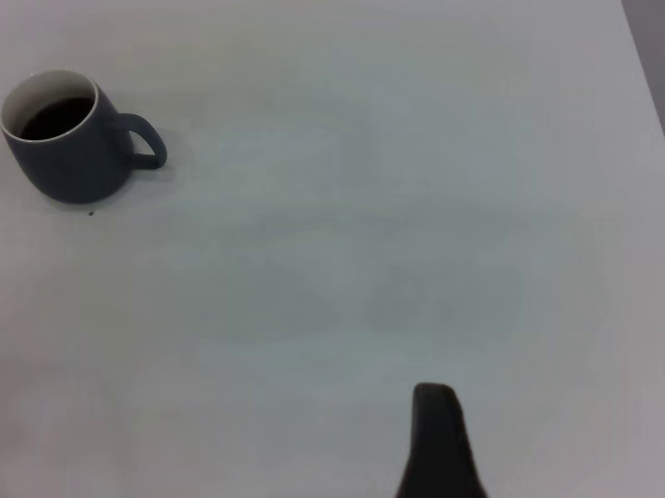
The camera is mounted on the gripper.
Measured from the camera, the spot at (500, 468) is 45 centimetres away.
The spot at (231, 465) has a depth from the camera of 45 centimetres.
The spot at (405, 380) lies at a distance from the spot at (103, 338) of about 24 centimetres.
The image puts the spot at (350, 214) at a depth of 56 centimetres.
